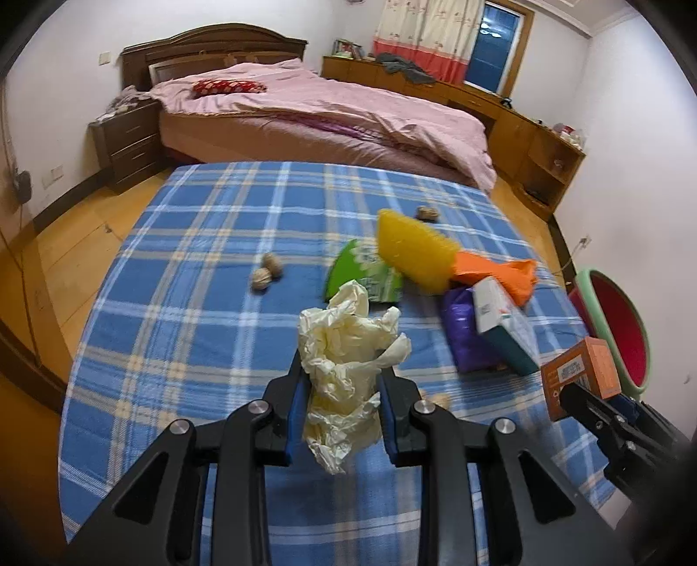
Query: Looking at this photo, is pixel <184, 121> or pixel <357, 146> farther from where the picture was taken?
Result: Pixel <184, 121>.
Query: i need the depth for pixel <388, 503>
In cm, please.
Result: 12.0 cm.
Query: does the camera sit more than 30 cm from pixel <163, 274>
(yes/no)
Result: No.
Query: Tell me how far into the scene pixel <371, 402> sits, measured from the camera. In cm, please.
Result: 9.2 cm.
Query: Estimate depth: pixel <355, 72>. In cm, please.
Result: 251.4 cm.
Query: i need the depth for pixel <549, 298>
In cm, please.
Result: 27.4 cm.
